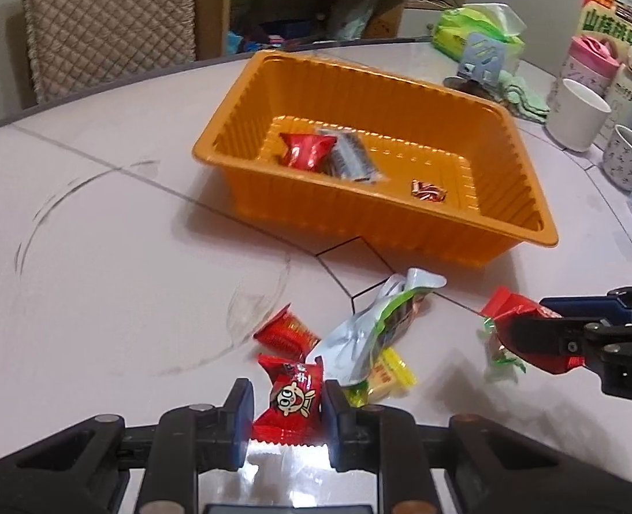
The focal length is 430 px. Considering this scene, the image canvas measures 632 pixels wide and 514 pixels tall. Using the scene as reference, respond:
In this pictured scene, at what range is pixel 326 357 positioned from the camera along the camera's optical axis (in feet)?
0.84

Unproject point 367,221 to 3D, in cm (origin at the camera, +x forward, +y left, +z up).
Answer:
(32.6, -3.9, 2.7)

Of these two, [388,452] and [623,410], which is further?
[623,410]

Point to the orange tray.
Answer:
[513,219]

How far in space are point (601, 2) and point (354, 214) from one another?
675 millimetres

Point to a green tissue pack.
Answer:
(479,25)

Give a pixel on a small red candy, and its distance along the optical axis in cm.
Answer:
[287,333], 25.3 cm

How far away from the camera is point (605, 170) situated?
0.52 m

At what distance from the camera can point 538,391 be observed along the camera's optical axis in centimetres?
27.9

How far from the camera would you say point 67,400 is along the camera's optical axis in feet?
0.72

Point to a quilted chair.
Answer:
[106,4]

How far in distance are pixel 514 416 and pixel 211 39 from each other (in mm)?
1046

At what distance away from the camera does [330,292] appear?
30.8cm

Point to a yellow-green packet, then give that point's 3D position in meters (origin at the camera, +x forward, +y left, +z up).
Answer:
[387,377], at (0.254, -0.044, -0.073)

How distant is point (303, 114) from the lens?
44.9 cm

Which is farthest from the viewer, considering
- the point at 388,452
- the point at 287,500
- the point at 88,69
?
the point at 88,69

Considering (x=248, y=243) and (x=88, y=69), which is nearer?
(x=248, y=243)

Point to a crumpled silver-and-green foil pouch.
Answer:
(370, 328)

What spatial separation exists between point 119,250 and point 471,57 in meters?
0.52

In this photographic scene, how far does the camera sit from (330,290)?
1.015 ft

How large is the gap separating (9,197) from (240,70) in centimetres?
32.8

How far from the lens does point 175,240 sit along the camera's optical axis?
0.32 m

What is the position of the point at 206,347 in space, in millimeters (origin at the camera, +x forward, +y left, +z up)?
(263, 69, -57)
